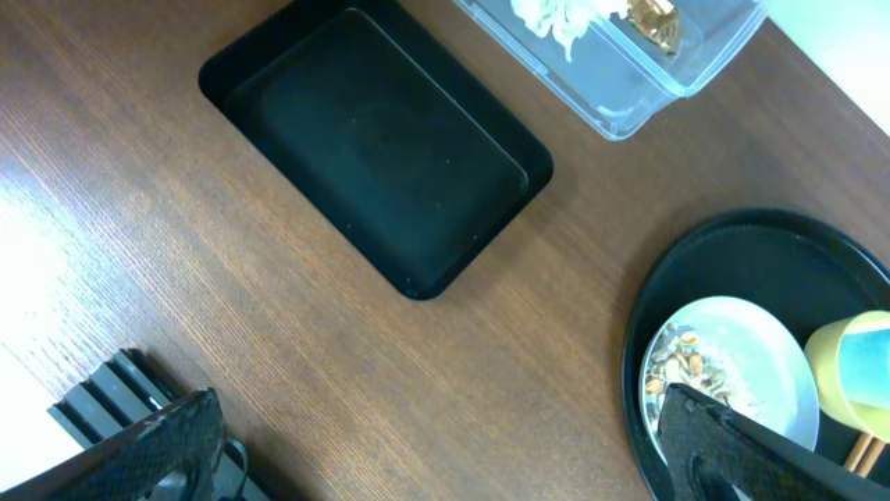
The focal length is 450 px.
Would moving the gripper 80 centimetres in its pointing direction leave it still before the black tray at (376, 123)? no
